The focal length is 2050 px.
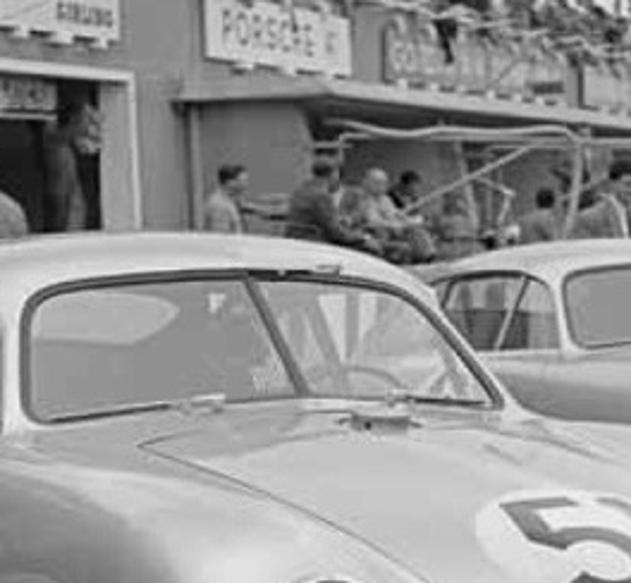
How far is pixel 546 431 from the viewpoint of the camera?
4.58 m

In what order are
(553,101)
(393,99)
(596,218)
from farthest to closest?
(553,101)
(393,99)
(596,218)

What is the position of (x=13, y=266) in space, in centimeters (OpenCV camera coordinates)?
(-69, -6, 469)

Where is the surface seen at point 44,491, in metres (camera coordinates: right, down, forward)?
(-0.50, 0.37, 3.79)

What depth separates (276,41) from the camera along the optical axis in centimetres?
1905

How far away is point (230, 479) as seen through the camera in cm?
374

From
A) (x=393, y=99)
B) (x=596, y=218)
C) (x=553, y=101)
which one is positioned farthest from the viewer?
(x=553, y=101)

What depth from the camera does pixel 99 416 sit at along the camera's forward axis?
14.2 ft

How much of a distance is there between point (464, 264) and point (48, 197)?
8.82 meters

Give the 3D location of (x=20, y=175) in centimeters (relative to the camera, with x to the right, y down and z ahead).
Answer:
(-233, -91, 1639)

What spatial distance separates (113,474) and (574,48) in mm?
23628

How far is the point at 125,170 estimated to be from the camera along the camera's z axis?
1703 centimetres

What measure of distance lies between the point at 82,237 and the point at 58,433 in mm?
818

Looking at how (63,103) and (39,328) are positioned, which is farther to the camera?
(63,103)

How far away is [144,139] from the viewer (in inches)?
677

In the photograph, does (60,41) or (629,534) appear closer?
(629,534)

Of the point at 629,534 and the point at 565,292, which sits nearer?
the point at 629,534

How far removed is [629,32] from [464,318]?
23.0 meters

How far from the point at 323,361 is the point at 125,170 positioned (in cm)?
1253

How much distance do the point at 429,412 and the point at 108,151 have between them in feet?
41.6

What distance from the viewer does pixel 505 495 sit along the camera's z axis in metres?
3.74

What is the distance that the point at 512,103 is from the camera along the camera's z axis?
73.6 feet

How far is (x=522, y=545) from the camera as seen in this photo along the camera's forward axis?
3550 millimetres
